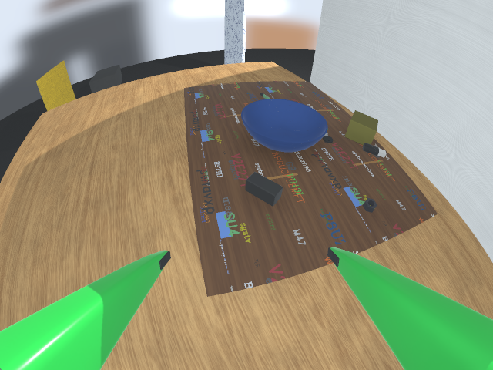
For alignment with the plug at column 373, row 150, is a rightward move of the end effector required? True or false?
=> True
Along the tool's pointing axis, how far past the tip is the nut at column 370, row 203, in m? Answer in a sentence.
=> Projected onto the approach axis, the distance from the fingertips to the nut at column 370, row 203 comes to 0.172 m.
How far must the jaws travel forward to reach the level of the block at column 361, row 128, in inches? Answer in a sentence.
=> In the gripper's forward direction, the gap from the tips to the block at column 361, row 128 measures 11.0 in.
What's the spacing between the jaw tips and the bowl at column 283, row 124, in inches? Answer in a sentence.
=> From the fingertips, the distance to the bowl at column 283, row 124 comes to 13.9 in.
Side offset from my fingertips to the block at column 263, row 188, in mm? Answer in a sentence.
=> The arm's lateral step to align the jaws with the block at column 263, row 188 is 21 mm right.
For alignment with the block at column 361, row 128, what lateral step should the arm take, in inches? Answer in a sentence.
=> The lateral offset of the block at column 361, row 128 from the gripper fingertips is 9.2 in right.
